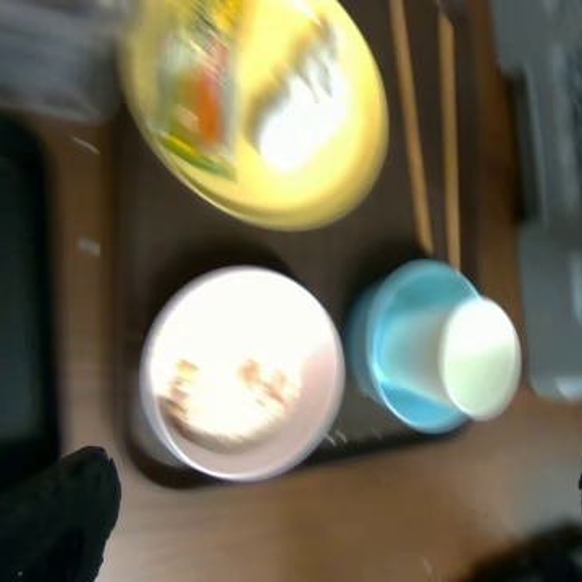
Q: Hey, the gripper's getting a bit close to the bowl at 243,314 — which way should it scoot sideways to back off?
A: right
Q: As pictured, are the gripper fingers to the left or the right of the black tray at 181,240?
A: right
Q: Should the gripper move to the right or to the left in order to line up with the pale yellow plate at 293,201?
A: left
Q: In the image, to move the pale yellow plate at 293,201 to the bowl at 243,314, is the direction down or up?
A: down
